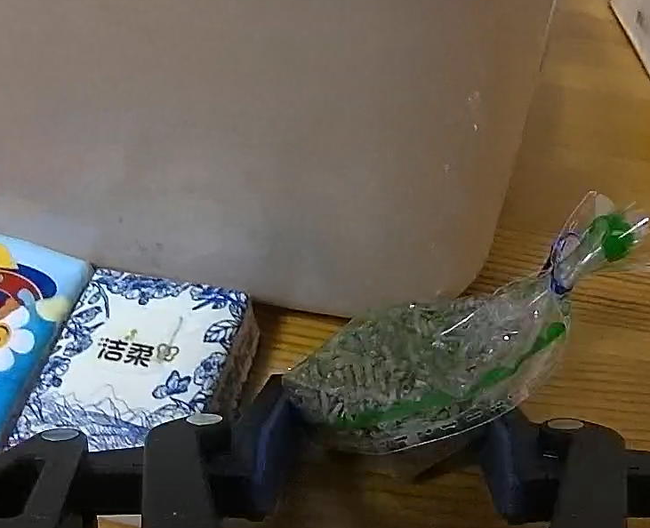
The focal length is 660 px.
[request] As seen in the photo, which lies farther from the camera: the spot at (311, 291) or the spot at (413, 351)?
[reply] The spot at (311, 291).
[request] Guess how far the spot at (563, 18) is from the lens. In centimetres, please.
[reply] Around 31.9 cm.
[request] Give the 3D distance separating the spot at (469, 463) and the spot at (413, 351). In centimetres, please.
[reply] Around 5.3 cm.
